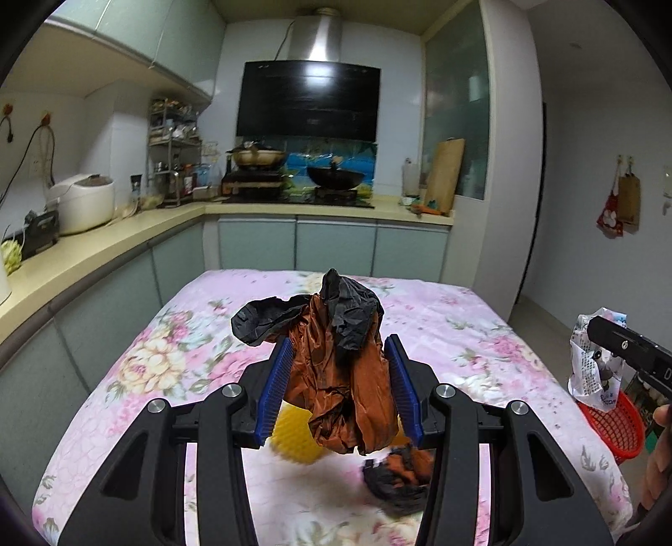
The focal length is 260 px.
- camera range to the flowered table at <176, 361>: 28.1 centimeters
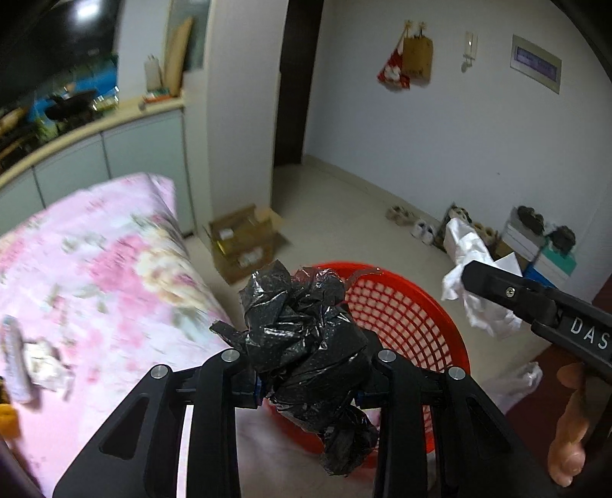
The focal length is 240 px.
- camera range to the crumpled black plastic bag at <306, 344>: 6.4 centimeters
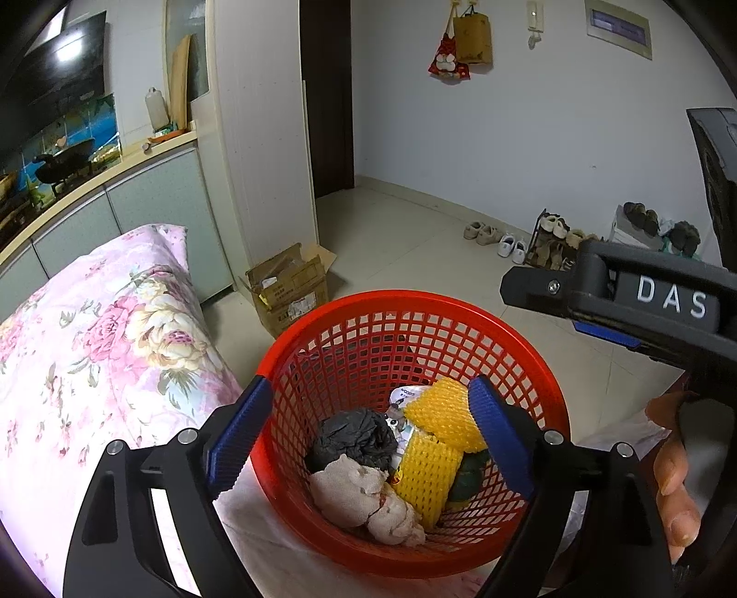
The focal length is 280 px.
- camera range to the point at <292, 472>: 15.0 centimeters
